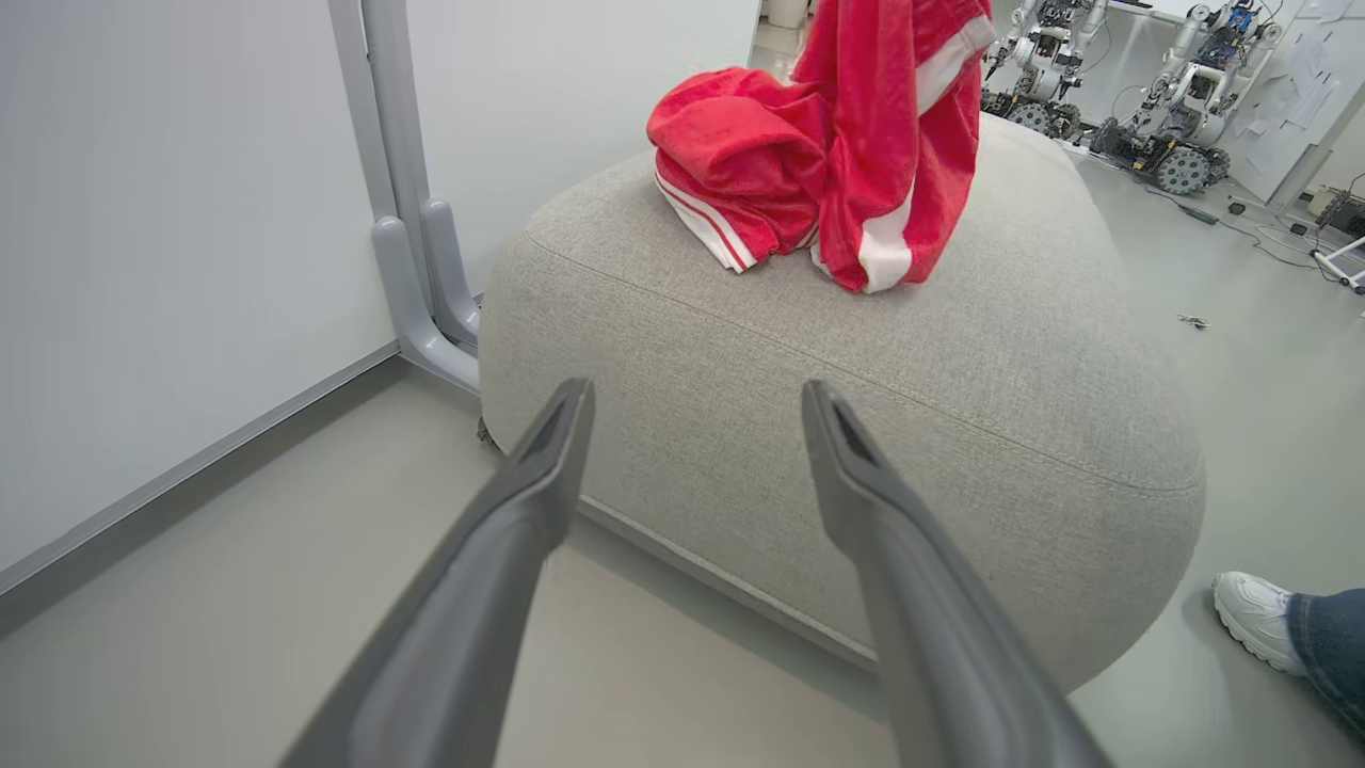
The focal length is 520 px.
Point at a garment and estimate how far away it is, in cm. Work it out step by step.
Pixel: (836, 153)
Edges: (656, 108), (974, 153)
Apparent span = sqrt((974 - 656)**2 + (153 - 108)**2) = 321 px
Actual span ~ 22.9 cm
Depth = focal length * actual span / apparent span = 520 * 22.9 / 321 = 37.1 cm
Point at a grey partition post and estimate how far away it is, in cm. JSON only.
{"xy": [400, 217], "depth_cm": 60.1}
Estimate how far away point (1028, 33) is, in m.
2.718
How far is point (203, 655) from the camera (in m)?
0.414
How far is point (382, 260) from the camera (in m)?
0.592
